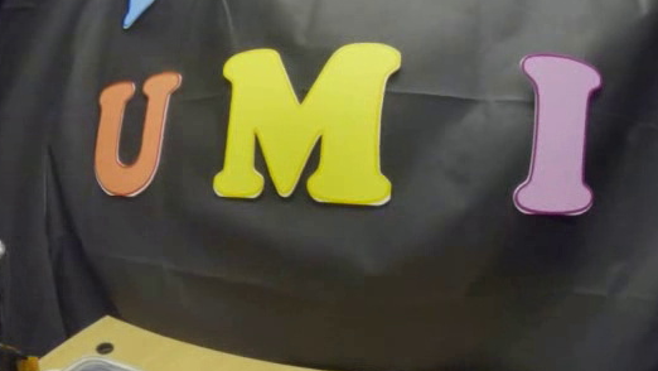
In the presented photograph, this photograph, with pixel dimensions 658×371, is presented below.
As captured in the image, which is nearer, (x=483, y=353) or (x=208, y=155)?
(x=483, y=353)

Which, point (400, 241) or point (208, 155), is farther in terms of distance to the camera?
point (208, 155)

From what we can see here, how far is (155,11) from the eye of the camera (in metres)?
0.88

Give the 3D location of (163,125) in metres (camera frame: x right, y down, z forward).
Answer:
(-0.389, -0.162, 0.847)

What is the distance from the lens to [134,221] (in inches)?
34.40

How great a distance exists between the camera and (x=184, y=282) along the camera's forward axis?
0.82 metres

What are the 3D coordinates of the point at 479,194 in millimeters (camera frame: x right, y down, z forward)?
(247, 15, 615)

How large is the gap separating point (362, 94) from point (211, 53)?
1.246 feet

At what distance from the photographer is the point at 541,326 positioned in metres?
0.62

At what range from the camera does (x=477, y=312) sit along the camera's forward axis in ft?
2.11

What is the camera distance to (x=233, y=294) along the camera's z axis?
2.538 feet

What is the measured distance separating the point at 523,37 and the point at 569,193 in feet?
1.12

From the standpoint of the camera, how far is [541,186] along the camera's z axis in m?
0.58

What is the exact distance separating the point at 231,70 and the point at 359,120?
312mm

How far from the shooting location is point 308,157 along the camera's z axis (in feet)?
2.39

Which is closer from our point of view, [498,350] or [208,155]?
[498,350]

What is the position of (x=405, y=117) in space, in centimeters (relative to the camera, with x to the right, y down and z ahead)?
(12.8, -13.4, 66.9)

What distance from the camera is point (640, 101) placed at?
0.57 metres

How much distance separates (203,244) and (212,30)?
0.53 meters

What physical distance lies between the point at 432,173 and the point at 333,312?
346mm

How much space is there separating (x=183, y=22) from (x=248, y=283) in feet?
2.32
